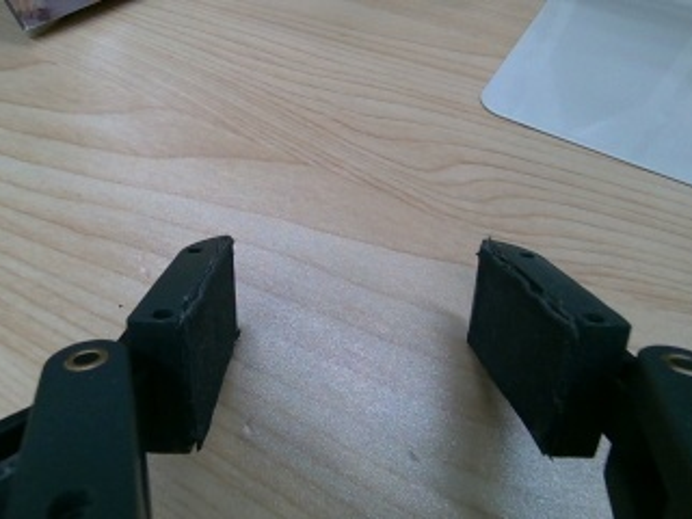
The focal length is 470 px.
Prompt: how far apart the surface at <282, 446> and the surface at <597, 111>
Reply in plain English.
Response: Around 14.6cm, point to point.

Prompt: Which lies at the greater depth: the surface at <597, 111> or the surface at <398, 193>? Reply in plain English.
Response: My answer is the surface at <597, 111>.

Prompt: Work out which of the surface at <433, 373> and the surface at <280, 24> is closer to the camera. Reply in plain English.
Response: The surface at <433, 373> is in front.

